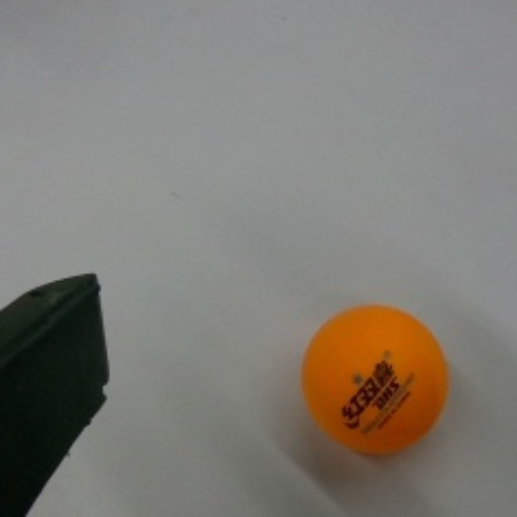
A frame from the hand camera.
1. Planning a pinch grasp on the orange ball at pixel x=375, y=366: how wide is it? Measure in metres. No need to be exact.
About 0.04m
